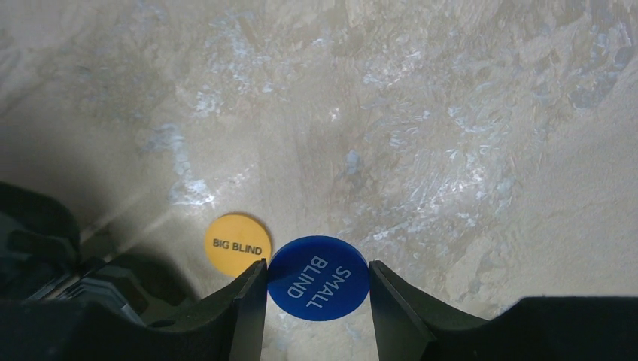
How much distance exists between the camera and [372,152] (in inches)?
8.14

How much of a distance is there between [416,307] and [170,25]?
0.684 ft

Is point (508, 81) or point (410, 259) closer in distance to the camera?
point (508, 81)

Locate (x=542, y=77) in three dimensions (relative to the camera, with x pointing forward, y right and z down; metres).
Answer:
(0.188, 0.127, -0.062)

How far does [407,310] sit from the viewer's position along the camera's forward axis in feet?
0.27

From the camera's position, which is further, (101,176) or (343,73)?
(101,176)

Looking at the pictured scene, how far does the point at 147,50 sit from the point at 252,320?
0.604 feet

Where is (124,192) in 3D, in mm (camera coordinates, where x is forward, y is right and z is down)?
(227, -140, 6)

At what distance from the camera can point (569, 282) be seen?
21.8 cm

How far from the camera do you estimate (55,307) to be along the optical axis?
0.03 metres

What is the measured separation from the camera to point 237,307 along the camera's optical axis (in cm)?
8.4

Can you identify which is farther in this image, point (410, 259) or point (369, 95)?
point (410, 259)

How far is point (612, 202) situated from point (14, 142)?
398mm

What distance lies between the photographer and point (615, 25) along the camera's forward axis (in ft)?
0.59

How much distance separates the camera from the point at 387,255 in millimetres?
223

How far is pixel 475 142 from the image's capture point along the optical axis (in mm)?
200

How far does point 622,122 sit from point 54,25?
0.35 m

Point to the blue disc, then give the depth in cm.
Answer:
(319, 280), 15.1 cm
